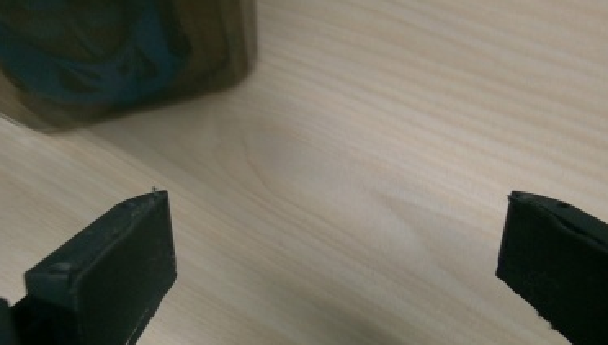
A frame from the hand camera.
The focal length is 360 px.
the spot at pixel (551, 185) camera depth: 6 in
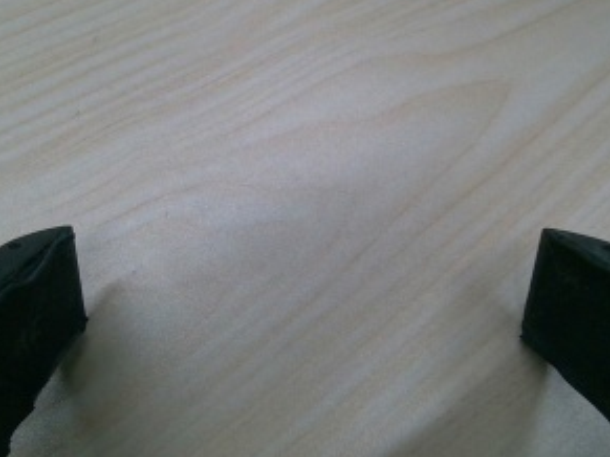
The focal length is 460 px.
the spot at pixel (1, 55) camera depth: 5 in
